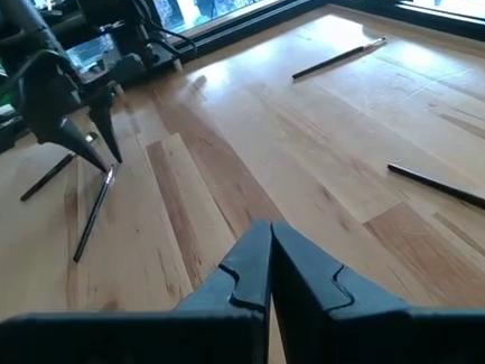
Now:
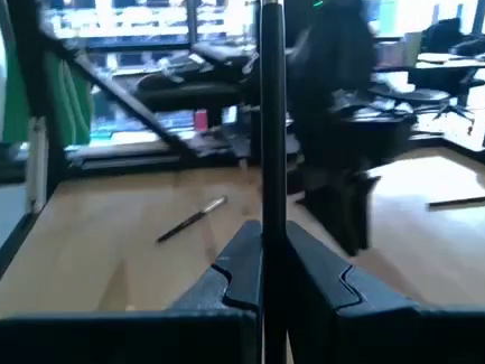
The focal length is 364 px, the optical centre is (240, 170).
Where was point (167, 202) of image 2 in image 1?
[39, 156]
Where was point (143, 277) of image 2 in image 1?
[2, 242]
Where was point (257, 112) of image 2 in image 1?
[115, 29]
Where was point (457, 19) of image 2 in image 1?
out of view
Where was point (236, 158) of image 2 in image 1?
[111, 85]
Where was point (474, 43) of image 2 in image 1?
out of view
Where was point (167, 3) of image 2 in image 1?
out of view
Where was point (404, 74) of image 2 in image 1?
out of view
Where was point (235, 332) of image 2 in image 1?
on the gripper
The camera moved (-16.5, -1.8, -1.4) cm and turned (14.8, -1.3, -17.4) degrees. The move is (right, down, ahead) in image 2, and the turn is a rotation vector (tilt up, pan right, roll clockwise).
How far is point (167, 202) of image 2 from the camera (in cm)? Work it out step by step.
Match in image 1: (39, 156)
Lens distortion: small
With the camera's turn undone = (39, 156) rotated by (-14.8, 1.3, 17.4) degrees = (48, 191)
Disparity in x = 48 - 167 = -119 px
Pixels from centre = 48 - 240 = -192 px
Depth = (focal length * move right - pixels from centre * move ahead) / disparity = (364 * (-16.5) - (-192) * (-1.4)) / (-119) = (-6006 - 268.8) / (-119) = -6274.8 / (-119) = 52.7 cm
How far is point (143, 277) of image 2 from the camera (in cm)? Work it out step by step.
Match in image 1: (2, 242)
Lens distortion: small
With the camera's turn undone = (2, 242) rotated by (-14.8, 1.3, 17.4) degrees = (-26, 263)
Disparity in x = -26 - 143 = -169 px
Pixels from centre = -26 - 240 = -266 px
Depth = (focal length * move right - pixels from centre * move ahead) / disparity = (364 * (-16.5) - (-266) * (-1.4)) / (-169) = (-6006 - 372.4) / (-169) = -6378.4 / (-169) = 37.7 cm
